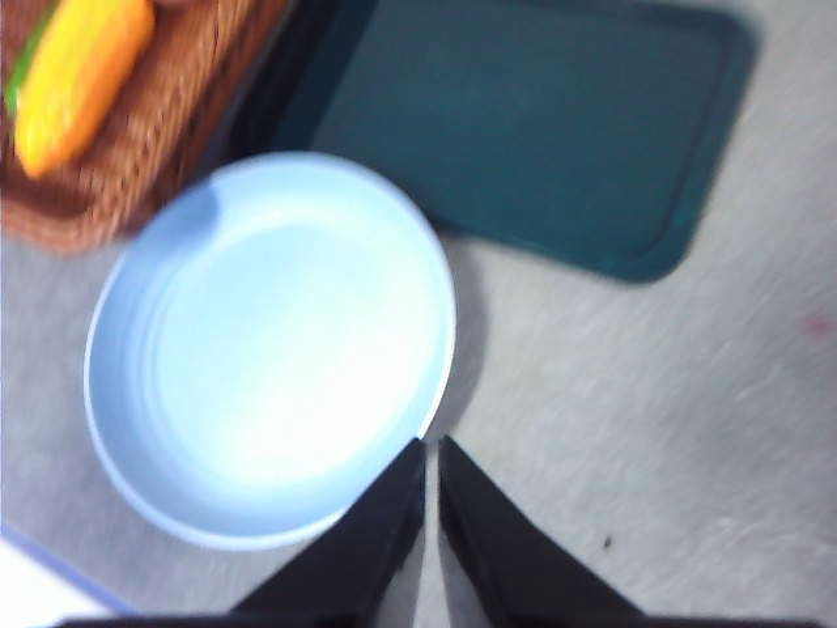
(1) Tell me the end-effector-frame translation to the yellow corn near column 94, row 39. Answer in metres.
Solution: left: 0.204 metres, then up: 0.097 metres, then forward: 0.292 metres
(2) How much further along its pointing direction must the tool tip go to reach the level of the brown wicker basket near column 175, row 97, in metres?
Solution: roughly 0.216 metres
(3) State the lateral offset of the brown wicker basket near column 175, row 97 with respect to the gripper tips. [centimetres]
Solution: left: 12.9 centimetres
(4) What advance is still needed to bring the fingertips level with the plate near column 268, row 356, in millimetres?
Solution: roughly 187 millimetres
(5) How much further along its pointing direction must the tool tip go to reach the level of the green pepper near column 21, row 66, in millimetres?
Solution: roughly 300 millimetres
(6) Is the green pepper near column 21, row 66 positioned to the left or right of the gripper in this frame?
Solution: left
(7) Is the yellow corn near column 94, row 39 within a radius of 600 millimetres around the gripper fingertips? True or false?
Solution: true
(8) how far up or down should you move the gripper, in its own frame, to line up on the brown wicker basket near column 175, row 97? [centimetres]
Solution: up: 6.5 centimetres
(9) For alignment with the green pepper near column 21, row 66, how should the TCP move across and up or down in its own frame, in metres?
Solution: left: 0.258 metres, then up: 0.083 metres
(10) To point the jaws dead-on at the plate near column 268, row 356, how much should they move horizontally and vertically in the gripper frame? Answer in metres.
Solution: left: 0.088 metres, then down: 0.067 metres
